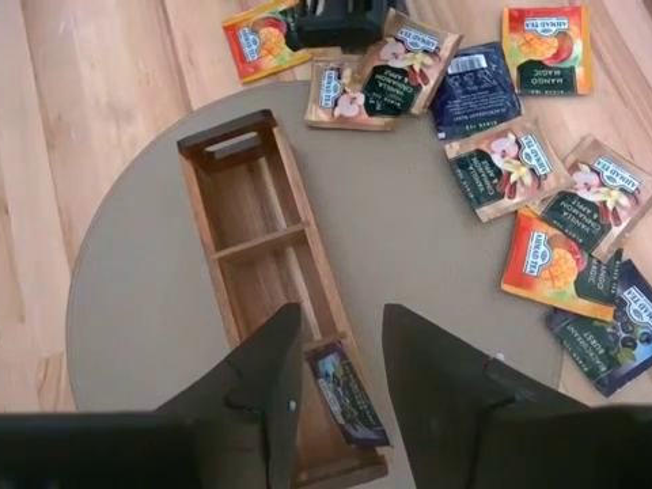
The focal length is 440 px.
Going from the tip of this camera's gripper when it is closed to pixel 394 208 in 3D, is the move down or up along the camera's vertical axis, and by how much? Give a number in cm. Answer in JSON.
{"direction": "up", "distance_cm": 4.7}

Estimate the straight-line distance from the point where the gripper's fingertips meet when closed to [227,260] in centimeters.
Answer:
21.3

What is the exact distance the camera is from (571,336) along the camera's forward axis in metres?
0.310

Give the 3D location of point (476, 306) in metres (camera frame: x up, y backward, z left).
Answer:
(-0.045, -0.322, -0.108)

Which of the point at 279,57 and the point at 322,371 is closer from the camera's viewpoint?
the point at 322,371

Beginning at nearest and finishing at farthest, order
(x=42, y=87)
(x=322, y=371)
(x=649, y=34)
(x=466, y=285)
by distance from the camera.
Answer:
1. (x=322, y=371)
2. (x=466, y=285)
3. (x=649, y=34)
4. (x=42, y=87)

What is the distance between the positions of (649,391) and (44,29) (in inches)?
22.89

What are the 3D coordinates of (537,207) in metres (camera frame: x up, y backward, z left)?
(0.027, -0.327, -0.154)

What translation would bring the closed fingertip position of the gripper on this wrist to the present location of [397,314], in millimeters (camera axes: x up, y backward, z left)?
(4, 10, -11)

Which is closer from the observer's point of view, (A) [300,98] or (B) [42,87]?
(A) [300,98]

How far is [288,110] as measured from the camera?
365 millimetres

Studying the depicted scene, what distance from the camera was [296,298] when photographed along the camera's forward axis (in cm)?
32.9

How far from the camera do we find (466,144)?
0.341m

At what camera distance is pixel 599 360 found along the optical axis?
304mm

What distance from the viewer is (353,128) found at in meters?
0.356

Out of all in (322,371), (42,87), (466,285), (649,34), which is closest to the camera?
(322,371)

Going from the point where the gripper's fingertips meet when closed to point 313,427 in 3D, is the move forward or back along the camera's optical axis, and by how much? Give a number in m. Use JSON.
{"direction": "forward", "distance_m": 0.202}

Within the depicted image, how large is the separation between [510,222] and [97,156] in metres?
0.343

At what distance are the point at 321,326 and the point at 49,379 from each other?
22.3 centimetres

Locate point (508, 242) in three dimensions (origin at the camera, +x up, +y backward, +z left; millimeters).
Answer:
(2, -329, -134)

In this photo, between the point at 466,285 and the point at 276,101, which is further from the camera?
the point at 276,101

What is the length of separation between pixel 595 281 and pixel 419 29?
0.235 meters

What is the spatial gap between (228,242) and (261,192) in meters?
0.047

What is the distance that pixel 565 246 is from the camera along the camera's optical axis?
0.320 meters

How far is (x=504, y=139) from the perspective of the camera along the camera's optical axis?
339 mm

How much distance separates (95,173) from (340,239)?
0.720ft

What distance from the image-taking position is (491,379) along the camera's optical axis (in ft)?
0.225
